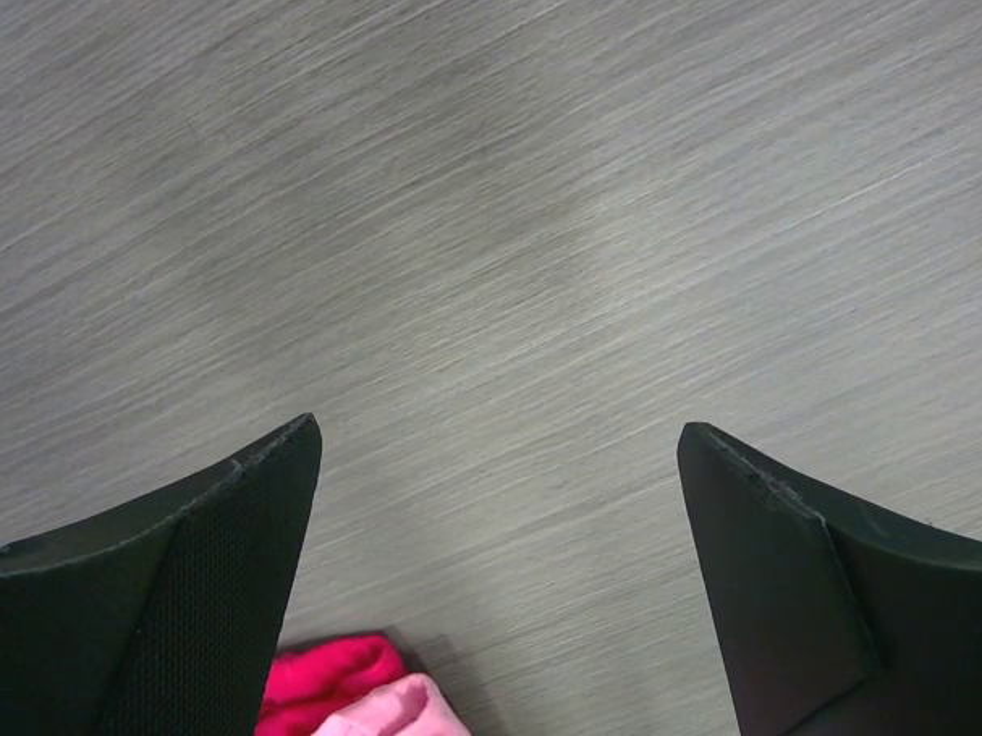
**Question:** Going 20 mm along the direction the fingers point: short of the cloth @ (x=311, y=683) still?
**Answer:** No

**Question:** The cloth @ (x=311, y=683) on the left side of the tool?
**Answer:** Yes

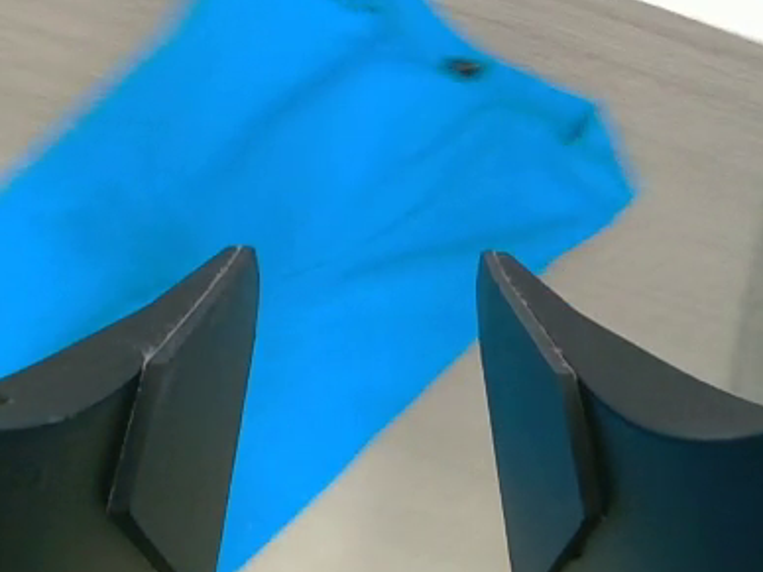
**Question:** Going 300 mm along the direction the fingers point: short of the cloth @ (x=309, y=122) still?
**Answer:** No

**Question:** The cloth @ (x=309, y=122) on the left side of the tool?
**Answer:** Yes

